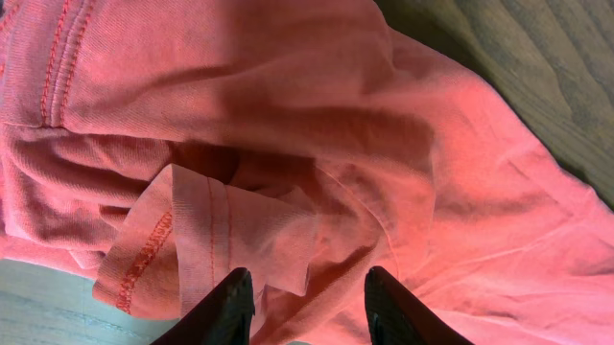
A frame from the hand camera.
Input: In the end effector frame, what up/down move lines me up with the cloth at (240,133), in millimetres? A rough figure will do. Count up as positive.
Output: 24
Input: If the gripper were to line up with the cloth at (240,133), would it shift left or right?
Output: left
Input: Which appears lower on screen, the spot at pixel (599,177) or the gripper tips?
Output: the gripper tips
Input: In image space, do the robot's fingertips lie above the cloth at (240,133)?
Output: no
